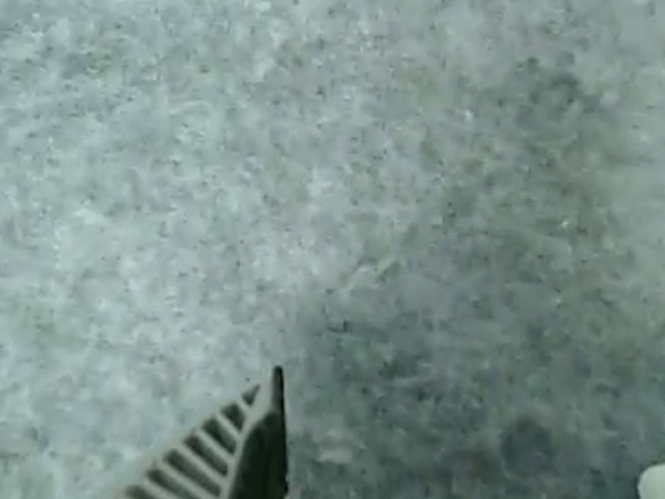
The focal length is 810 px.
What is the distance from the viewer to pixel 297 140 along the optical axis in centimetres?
17.3

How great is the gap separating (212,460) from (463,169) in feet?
0.309

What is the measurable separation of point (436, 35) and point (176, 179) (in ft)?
0.216

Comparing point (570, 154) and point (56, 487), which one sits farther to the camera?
point (570, 154)

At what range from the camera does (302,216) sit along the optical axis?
169 millimetres

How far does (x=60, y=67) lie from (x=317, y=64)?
53 mm

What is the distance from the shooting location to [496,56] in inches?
7.15

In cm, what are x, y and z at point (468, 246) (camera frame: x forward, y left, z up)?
(16.9, -2.9, 0.1)

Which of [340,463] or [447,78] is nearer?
[340,463]

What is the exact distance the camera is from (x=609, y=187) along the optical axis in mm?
175

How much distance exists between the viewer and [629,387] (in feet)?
0.542

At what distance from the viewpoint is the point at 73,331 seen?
16.1cm

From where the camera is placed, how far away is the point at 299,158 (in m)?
0.172

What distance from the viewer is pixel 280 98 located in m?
0.175

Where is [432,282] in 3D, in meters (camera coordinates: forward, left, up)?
(0.167, -0.021, -0.007)

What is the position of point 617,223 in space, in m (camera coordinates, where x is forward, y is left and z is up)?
(0.173, -0.061, 0.006)

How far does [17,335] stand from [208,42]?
0.072 meters

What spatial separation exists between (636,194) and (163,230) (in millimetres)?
101

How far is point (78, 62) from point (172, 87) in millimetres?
20

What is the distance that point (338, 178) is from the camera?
17.1cm
